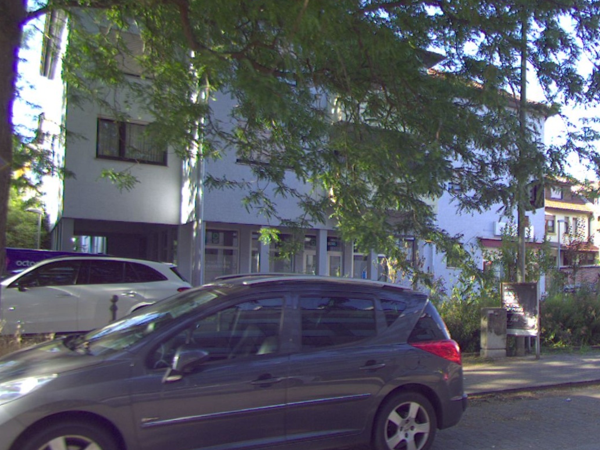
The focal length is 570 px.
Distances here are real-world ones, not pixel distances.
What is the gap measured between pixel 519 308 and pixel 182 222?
12800 millimetres

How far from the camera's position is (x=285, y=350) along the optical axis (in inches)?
173

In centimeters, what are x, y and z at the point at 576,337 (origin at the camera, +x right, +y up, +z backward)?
(556, -216, -1085)

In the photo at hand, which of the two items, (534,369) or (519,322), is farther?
(519,322)

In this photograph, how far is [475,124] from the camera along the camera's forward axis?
6.06 meters

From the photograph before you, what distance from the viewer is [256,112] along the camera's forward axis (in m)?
4.10

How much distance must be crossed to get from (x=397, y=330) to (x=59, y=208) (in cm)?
1618

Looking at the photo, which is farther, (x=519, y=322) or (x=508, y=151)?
(x=519, y=322)

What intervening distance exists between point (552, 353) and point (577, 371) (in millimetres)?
1551

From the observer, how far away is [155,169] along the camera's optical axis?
2011 cm

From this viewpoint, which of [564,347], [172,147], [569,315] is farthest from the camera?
[569,315]

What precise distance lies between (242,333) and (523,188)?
3.21 m

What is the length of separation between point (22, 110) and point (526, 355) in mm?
14317

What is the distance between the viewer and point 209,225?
20.7m

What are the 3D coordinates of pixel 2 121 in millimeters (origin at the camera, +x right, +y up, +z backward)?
(-4155, 1387, -8829)

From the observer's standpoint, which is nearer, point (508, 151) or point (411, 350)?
point (411, 350)

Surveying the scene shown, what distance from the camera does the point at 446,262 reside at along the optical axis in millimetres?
8187

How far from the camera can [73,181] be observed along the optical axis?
62.3 ft

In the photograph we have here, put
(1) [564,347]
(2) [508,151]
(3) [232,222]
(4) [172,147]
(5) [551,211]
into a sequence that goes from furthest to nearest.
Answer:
(5) [551,211], (3) [232,222], (1) [564,347], (4) [172,147], (2) [508,151]

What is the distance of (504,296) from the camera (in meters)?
9.62

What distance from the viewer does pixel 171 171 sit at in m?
20.3

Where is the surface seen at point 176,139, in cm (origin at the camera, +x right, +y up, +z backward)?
(-116, 78, -576)

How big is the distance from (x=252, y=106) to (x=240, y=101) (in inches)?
4.1
